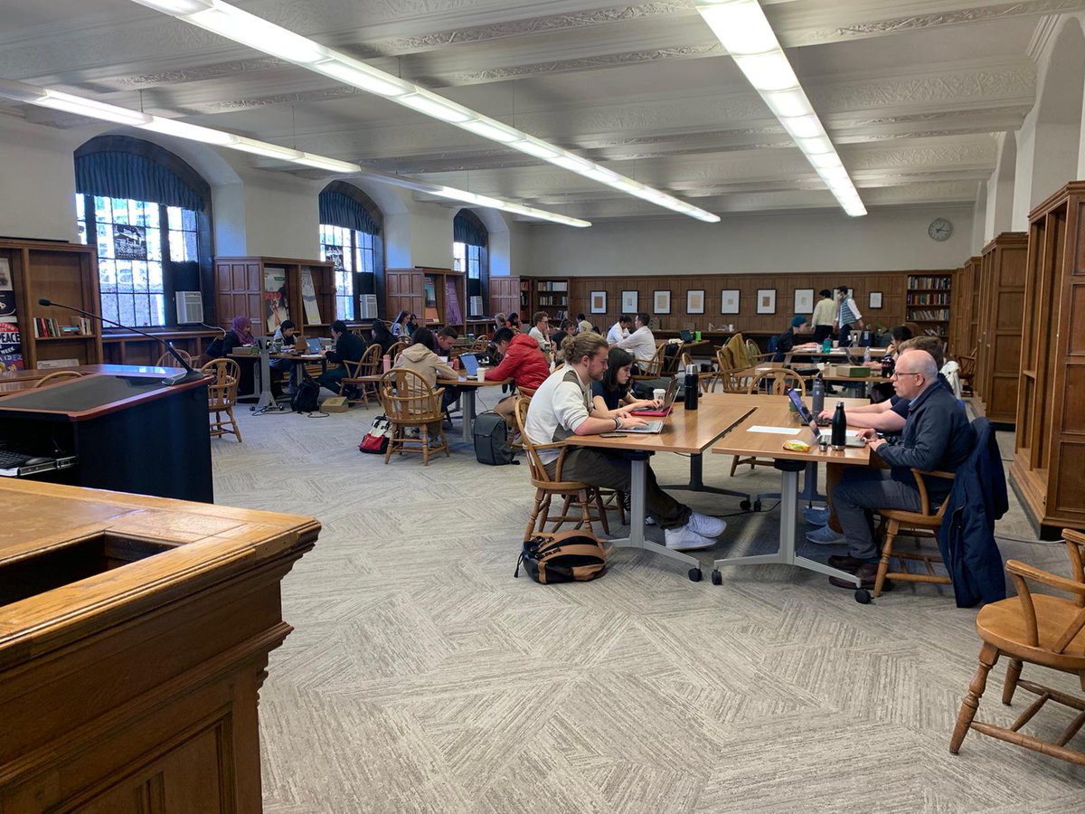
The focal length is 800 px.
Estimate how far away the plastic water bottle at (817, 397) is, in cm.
483.6
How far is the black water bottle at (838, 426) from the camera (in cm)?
382.2
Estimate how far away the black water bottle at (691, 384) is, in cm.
507.4
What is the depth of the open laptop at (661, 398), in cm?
483.4
